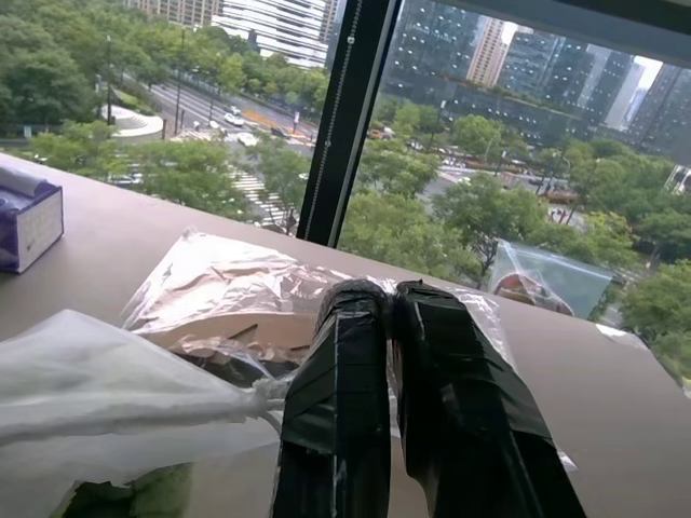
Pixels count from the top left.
Does point x=312, y=371 lie beyond 47 mm of the camera? (Y/N)
Y
What distance separates point x=335, y=312 from point x=54, y=230, in millimeters? Just the number.
468
Can you tell how far point x=337, y=164 is from the camera, in millimeters? Just the number.
907
camera to point x=54, y=230 distance pls
Measure in millimeters. Just the number.
443
Is the separation between point x=335, y=312 and the camera under 60 mm? (Y/N)
N
How far does the camera sit from point x=375, y=340, in millimeters? Just the number.
73
quick q: point x=461, y=305 farther from cam than point x=97, y=266? (Y/N)
N
Measure the straight-line distance from point x=97, y=266 to point x=461, y=305. Measure in millimeters. Just the number.
438
